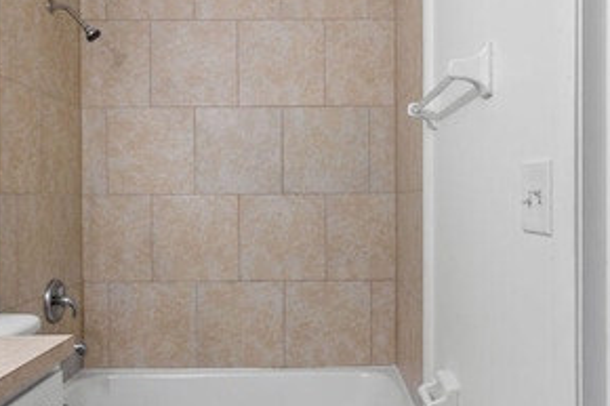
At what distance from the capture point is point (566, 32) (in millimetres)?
1072

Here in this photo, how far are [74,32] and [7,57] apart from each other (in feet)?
2.33

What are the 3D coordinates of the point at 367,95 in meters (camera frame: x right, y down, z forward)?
(0.27, -0.46, 3.23)

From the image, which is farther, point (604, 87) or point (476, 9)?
point (476, 9)

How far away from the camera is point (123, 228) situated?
3.24m

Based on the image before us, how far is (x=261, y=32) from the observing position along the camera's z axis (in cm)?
322

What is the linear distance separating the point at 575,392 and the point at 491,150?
0.66m

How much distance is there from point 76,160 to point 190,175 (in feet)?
1.52

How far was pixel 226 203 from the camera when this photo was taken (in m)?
3.24

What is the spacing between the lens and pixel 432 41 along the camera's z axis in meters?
2.41

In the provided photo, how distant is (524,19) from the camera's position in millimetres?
1326

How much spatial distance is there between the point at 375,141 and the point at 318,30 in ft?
1.73

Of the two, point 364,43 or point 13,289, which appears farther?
point 364,43

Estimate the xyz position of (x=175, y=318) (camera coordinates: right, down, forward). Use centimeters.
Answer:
(-55, 49, 324)

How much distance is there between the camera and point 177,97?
3.23 meters

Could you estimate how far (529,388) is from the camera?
4.28 ft

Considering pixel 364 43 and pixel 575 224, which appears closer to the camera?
pixel 575 224

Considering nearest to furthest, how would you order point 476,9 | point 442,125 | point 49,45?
point 476,9 < point 442,125 < point 49,45

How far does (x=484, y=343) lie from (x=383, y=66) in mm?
1818

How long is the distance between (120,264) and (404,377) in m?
1.28

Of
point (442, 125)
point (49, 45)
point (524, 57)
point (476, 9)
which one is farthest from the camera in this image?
point (49, 45)

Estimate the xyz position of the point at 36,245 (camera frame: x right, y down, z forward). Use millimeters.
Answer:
(-939, 147, 2689)

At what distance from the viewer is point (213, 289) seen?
10.6 feet
